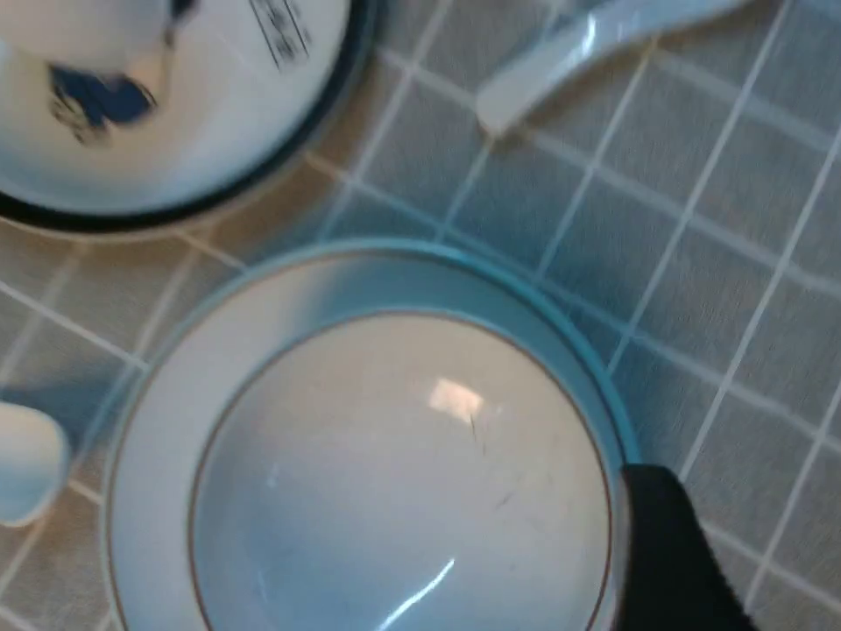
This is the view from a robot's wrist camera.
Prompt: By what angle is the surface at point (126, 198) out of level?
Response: about 38 degrees

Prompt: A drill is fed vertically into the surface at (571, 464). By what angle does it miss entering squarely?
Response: about 49 degrees

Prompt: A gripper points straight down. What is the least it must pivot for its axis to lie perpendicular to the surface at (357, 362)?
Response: about 48 degrees

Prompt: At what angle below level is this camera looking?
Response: about 80 degrees

